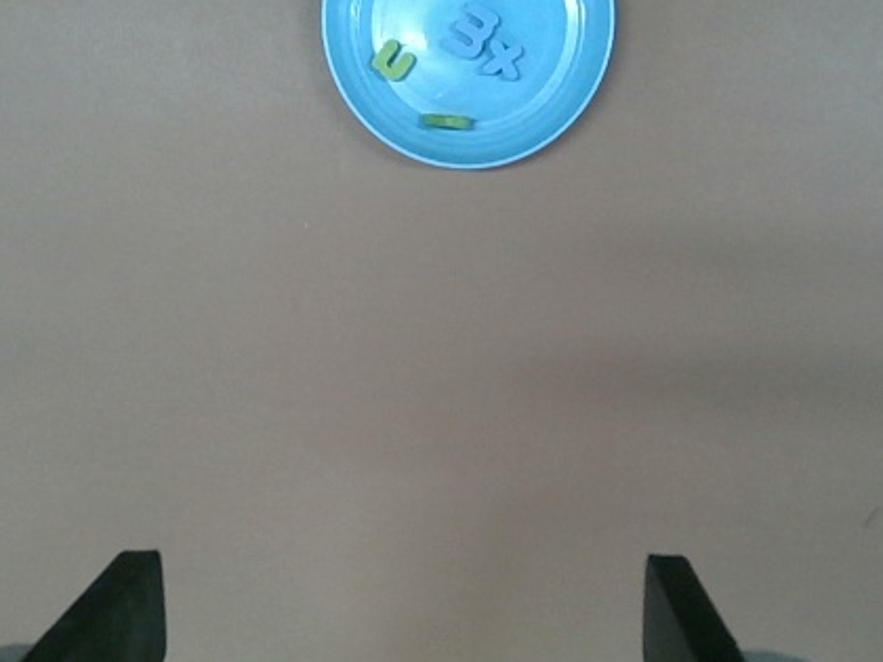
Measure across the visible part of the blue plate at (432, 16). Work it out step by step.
Actual span ≈ 19.9 cm
Edges: (322, 16), (614, 16)
Apparent span = 614 − 322 = 292 px
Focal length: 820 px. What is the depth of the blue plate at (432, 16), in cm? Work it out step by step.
Distance = focal length × actual span ÷ apparent span = 820 × 19.9 ÷ 292 = 55.9 cm
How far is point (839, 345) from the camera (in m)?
0.617
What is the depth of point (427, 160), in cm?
57.1
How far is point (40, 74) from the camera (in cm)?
59.4
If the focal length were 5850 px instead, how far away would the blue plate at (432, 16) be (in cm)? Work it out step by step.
Distance = focal length × actual span ÷ apparent span = 5850 × 19.9 ÷ 292 = 398.7 cm
